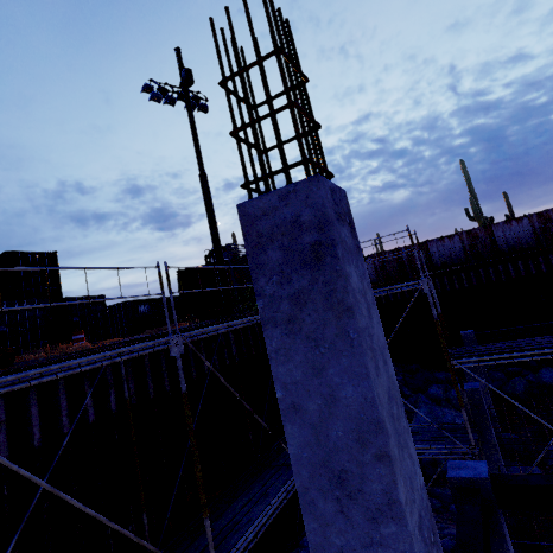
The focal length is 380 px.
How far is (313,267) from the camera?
7.59 ft

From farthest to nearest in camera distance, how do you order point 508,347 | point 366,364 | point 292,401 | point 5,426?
point 508,347 → point 5,426 → point 292,401 → point 366,364

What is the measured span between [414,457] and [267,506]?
7.20 m

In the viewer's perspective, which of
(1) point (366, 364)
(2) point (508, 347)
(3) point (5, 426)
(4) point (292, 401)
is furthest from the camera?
(2) point (508, 347)

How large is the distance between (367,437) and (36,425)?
19.7 feet

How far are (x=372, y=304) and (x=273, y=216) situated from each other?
904 millimetres

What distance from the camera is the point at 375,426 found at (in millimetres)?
2194

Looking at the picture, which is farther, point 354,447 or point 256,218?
point 256,218

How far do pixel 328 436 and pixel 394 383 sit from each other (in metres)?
0.62

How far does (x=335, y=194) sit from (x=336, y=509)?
188 cm

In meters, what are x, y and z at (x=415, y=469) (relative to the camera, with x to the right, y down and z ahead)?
(0.87, 1.20, 2.57)

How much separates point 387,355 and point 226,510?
7877mm

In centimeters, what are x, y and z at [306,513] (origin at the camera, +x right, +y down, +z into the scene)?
(17, 138, 239)

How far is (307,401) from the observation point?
2.36 m

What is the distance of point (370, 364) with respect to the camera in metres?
2.26

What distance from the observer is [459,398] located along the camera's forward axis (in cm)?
952

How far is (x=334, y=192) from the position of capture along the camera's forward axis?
2.50 m

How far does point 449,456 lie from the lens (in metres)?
9.69

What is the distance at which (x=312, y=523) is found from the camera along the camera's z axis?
237cm

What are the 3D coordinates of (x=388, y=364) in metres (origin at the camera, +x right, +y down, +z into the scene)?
(0.73, 0.57, 2.63)

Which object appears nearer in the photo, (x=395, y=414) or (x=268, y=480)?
(x=395, y=414)

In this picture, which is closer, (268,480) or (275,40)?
(275,40)

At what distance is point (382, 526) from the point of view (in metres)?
2.20
